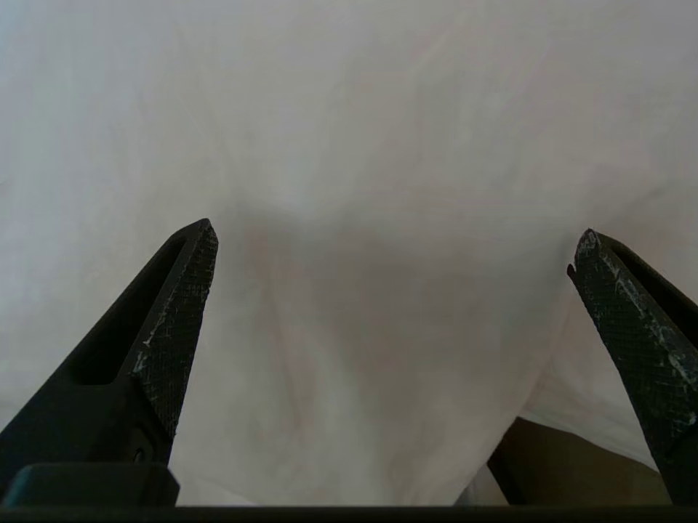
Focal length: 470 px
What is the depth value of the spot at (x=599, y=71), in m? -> I'd say 0.148 m.
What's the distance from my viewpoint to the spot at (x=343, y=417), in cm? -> Somewhere near 15.7 cm.
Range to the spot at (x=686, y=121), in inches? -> About 5.8 in.
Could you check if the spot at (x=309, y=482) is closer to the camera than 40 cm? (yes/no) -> yes
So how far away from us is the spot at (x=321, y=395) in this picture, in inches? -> Looks like 6.2 in.
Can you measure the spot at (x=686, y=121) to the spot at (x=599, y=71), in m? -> About 0.033 m apart.
